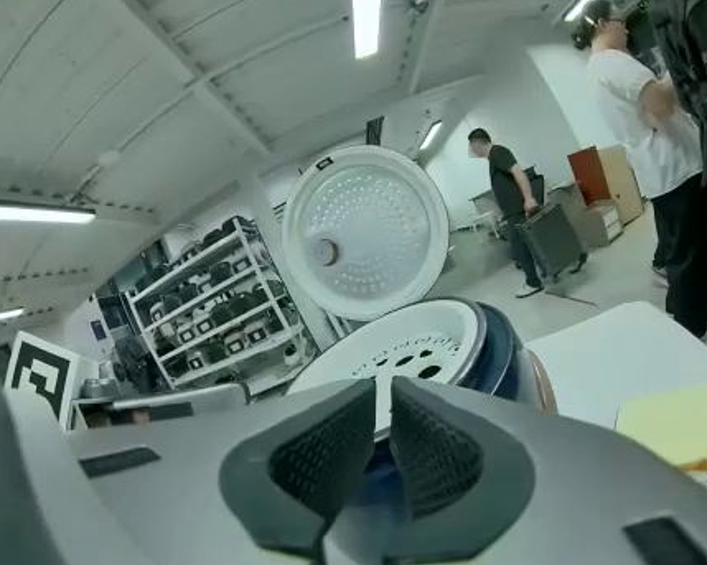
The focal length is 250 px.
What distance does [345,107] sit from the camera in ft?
9.123

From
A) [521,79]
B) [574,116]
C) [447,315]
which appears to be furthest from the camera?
[521,79]

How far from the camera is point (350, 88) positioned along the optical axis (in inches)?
96.39

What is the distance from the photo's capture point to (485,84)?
8.388 ft

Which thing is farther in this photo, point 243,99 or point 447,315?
point 243,99

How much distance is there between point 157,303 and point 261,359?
1626 mm

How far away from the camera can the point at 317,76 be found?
2.051 meters

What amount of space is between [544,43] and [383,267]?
3631mm

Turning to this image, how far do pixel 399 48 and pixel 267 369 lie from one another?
4147 millimetres

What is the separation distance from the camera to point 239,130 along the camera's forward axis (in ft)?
7.231

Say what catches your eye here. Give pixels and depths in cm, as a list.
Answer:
- round dark-blue rice cooker (513, 354): 15.9 cm

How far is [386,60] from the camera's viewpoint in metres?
2.101

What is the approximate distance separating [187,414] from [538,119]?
3.682 meters

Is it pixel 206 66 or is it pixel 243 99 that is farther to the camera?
pixel 243 99

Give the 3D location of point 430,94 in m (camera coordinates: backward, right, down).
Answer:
(-2.769, 1.026, -2.597)

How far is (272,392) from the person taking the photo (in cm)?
291.6

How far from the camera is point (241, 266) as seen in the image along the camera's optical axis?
2.857 metres

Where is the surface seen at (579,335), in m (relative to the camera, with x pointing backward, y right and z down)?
(-0.365, 0.425, 0.114)
